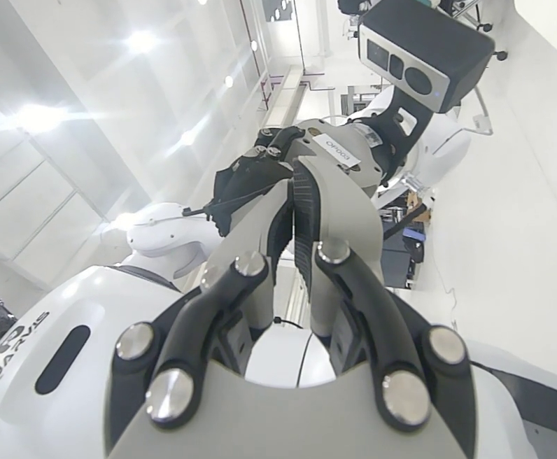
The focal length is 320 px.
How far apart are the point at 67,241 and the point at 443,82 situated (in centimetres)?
434.1

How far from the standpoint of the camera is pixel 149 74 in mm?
3813

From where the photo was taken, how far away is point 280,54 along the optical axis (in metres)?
6.144

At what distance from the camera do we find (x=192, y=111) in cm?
458.6

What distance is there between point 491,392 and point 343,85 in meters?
6.606

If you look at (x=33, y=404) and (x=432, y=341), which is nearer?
(x=432, y=341)

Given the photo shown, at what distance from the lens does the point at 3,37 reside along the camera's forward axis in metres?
2.686

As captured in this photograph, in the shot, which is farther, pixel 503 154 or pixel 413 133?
pixel 503 154

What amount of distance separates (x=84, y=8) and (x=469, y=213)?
14.223 feet

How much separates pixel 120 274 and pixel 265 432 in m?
0.478

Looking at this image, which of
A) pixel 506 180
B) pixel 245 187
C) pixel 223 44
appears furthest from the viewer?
pixel 223 44

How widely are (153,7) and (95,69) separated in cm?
121.0

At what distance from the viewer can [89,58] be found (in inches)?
124.99

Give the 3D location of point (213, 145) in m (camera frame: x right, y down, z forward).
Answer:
(-1.113, -1.482, 5.249)

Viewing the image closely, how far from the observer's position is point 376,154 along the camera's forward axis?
0.745 ft

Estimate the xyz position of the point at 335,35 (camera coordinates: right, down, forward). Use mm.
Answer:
(1121, -3823, 5470)

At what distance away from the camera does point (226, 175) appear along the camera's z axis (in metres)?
0.171

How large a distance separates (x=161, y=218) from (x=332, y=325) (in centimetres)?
53.9

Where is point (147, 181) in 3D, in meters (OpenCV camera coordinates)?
(-1.741, -0.687, 4.207)

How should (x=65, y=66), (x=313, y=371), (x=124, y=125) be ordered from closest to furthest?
1. (x=313, y=371)
2. (x=65, y=66)
3. (x=124, y=125)

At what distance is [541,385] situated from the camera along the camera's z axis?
1.233ft

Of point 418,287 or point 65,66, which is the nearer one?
point 65,66

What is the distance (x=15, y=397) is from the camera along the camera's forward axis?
0.367m
